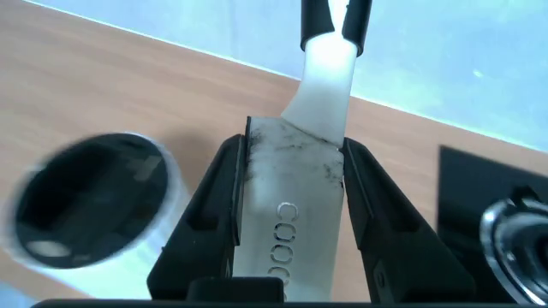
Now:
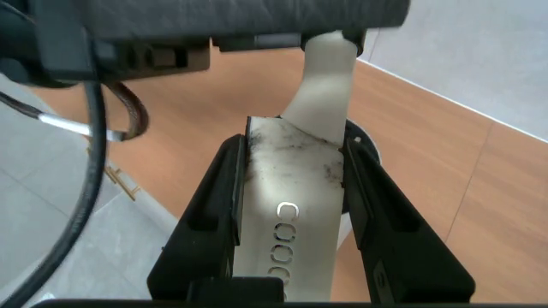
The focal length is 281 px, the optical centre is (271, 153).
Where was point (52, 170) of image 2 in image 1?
out of view
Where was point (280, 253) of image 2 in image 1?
moved
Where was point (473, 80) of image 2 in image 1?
hidden
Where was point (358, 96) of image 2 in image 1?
[230, 98]
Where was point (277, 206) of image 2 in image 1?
moved
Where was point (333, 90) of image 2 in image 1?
moved
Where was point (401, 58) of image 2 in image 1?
[262, 54]
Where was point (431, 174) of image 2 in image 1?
hidden
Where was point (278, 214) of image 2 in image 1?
moved
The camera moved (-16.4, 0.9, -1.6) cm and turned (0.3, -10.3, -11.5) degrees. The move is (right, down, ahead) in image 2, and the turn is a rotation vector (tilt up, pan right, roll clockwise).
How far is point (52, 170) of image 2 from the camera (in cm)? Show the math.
Match in image 1: out of view, so can't triangulate
Depth ≈ 99.1 cm
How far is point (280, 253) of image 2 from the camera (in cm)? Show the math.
Match in image 1: it moved, so can't triangulate
Depth ≈ 11.8 cm
